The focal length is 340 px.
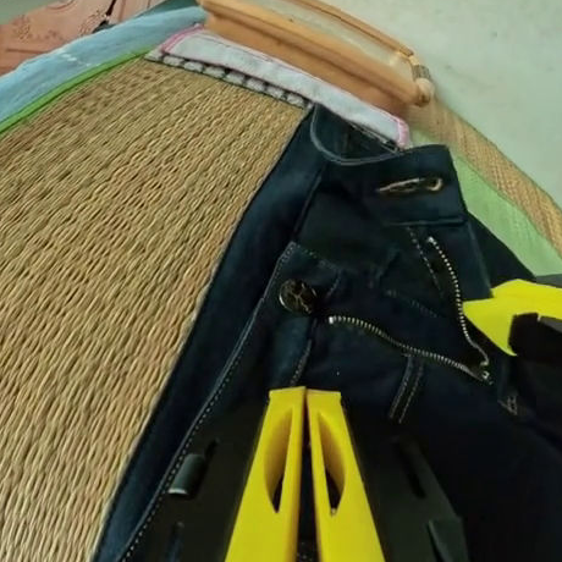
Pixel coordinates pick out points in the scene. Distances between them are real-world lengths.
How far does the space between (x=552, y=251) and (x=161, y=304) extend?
109.1 cm

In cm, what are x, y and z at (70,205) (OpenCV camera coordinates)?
(-20.6, -8.9, 32.0)

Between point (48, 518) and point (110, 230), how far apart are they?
0.825ft

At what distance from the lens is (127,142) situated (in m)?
0.41

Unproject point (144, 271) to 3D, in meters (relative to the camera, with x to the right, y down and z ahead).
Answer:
(-0.121, -0.014, 0.305)

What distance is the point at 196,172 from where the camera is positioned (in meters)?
0.41

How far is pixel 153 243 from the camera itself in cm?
32.7

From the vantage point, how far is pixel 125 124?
42.5cm

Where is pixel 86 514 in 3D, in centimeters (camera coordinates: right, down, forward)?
(-13.6, 14.1, 17.1)

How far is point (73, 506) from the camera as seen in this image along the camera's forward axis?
0.17 meters

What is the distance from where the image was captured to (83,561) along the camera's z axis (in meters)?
0.15

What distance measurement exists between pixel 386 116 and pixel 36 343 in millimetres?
699

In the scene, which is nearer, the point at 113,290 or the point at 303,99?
the point at 113,290

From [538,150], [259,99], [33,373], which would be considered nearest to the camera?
[33,373]

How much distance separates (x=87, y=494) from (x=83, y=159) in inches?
13.68

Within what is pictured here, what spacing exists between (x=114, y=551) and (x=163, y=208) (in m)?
0.31

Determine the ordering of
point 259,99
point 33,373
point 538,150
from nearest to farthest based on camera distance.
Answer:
1. point 33,373
2. point 259,99
3. point 538,150

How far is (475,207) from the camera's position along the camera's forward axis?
714mm

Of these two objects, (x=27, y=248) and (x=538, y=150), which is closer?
(x=27, y=248)

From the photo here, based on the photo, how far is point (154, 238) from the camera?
13.03 inches

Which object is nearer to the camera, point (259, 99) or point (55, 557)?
point (55, 557)

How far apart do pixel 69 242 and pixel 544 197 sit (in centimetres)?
151.4

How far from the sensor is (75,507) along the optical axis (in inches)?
6.75
